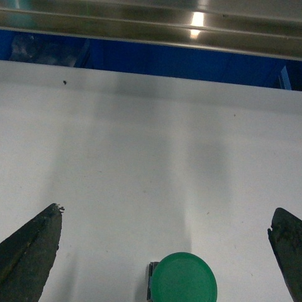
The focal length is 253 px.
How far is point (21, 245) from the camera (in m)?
0.075
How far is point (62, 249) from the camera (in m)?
0.216
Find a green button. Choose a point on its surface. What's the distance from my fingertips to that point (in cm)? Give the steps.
Where the fingertips would meet: at (164, 212), depth ≈ 10.1 cm
Green button: at (184, 277), depth ≈ 13.9 cm
Ahead = object depth − fingertip depth = 13.9 − 10.1 = 3.8 cm
Right of the fingertips ≈ 1.4 cm
Down from the fingertips ≈ 4.5 cm
Total distance = √(ahead² + right² + down²) = √(3.8² + 1.4² + 4.5²) = 6.1 cm
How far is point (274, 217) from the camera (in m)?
0.099
